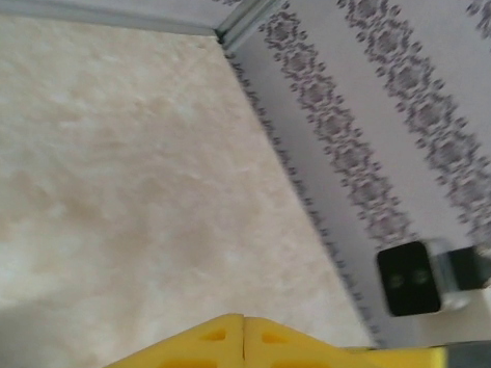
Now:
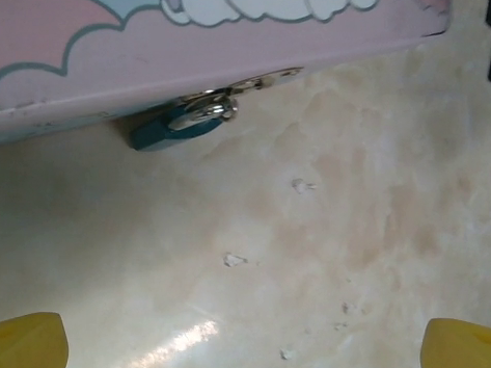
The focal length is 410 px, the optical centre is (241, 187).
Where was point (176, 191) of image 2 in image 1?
out of view
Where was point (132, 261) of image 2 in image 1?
out of view
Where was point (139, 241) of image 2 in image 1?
out of view
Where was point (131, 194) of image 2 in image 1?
out of view
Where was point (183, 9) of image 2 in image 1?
out of view
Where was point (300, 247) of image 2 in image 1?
out of view
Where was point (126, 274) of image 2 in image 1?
out of view
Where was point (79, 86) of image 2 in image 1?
out of view
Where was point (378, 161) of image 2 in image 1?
out of view
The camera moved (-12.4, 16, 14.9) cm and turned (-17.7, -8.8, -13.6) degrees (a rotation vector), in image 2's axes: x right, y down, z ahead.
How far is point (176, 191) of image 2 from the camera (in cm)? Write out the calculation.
Same point in image 1: out of view, so can't triangulate
Estimated depth ~ 15.7 cm
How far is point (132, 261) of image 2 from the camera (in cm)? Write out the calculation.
Same point in image 1: out of view, so can't triangulate
Estimated depth ~ 14.5 cm
